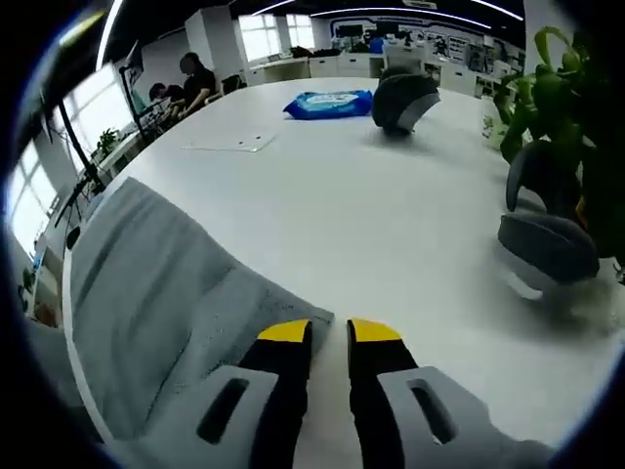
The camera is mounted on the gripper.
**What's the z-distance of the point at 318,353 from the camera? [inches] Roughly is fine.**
5

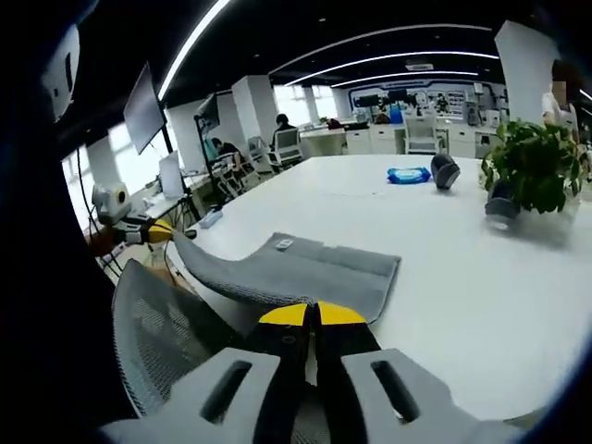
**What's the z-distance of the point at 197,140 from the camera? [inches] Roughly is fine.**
165

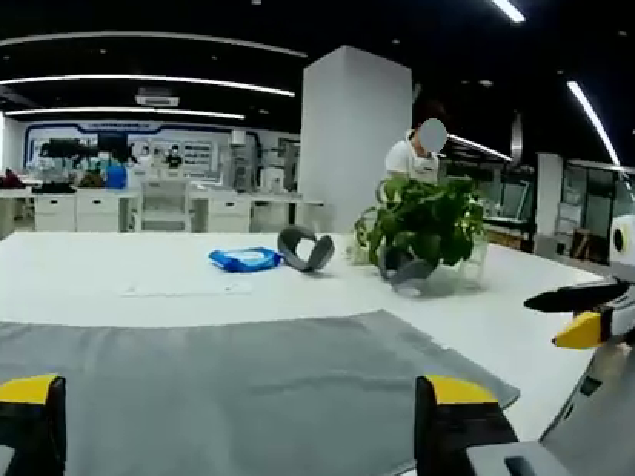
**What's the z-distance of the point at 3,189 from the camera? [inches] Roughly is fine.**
89

